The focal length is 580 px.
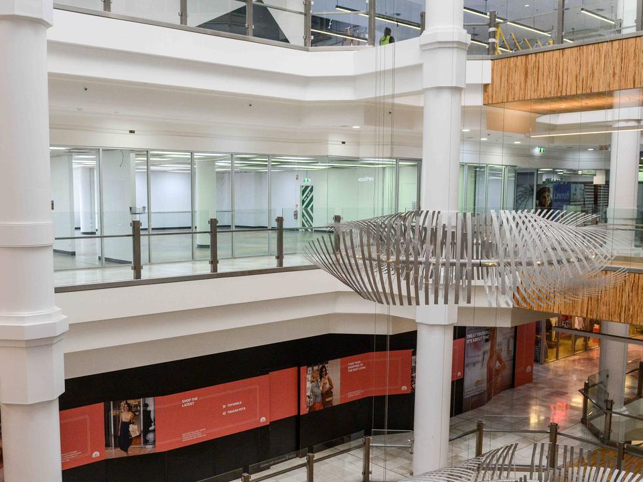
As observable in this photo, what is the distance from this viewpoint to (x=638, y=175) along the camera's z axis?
8.75 m

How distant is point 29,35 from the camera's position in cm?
551

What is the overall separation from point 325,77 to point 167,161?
12.3ft

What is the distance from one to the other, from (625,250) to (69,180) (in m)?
9.71

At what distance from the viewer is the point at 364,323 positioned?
39.4 ft

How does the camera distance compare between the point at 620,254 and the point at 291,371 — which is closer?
the point at 620,254

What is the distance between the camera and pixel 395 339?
1387 cm

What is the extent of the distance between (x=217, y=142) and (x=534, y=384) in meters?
11.2

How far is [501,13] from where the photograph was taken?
9794 mm

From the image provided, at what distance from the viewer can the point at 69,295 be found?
7.80 meters

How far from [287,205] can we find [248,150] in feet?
5.22

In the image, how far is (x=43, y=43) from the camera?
18.6 ft

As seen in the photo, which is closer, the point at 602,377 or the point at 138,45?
the point at 138,45

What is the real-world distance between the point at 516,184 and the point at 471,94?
75.8 inches

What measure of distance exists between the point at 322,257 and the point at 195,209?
7728 millimetres

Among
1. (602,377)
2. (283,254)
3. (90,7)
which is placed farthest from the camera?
(602,377)

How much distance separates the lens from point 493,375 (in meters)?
16.0

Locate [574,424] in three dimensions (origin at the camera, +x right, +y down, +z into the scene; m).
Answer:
(5.57, 4.04, 13.02)

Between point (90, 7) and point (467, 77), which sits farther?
point (467, 77)

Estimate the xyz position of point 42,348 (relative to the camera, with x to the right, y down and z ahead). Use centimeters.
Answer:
(-287, 110, 590)

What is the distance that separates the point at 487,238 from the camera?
4.63m

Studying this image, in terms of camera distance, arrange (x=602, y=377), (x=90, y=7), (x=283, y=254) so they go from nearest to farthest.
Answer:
(x=90, y=7)
(x=283, y=254)
(x=602, y=377)

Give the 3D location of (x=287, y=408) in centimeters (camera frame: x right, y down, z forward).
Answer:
(-74, 359, 1245)
